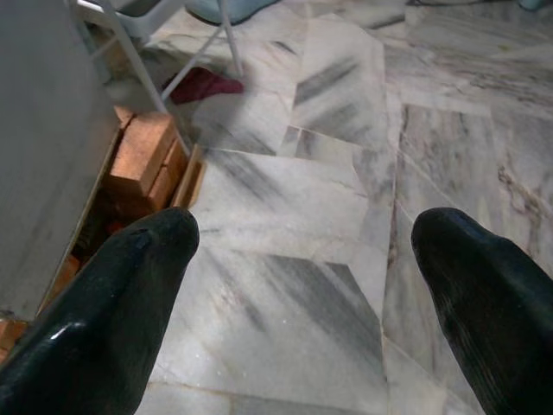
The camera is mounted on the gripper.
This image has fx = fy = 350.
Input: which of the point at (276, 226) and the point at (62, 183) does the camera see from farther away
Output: the point at (276, 226)
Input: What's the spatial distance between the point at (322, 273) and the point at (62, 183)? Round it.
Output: ~56 cm
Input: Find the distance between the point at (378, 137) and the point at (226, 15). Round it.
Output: ~58 cm
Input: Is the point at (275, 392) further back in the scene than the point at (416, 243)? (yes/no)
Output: yes
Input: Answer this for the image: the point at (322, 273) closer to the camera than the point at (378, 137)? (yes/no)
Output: yes
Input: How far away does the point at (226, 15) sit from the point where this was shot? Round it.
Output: ~103 cm
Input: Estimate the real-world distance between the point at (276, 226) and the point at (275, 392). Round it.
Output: ~37 cm
